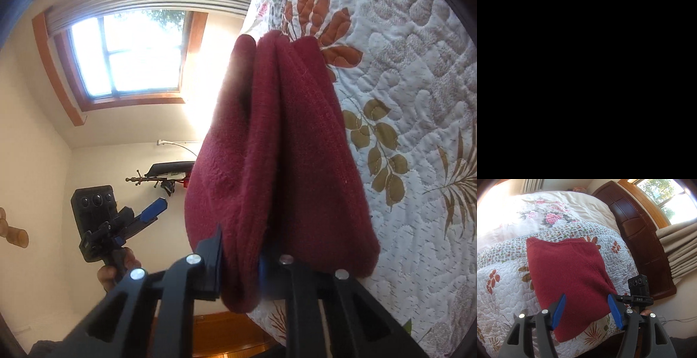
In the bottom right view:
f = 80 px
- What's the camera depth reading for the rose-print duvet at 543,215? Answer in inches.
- 18.7 in
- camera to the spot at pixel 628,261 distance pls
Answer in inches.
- 19.1 in
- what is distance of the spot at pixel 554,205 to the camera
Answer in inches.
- 20.9 in
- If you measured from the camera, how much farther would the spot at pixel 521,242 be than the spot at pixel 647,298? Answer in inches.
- 3.1 in
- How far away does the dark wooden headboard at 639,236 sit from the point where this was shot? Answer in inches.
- 29.4 in
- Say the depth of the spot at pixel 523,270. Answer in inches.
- 7.9 in
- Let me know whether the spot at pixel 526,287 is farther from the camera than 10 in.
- No
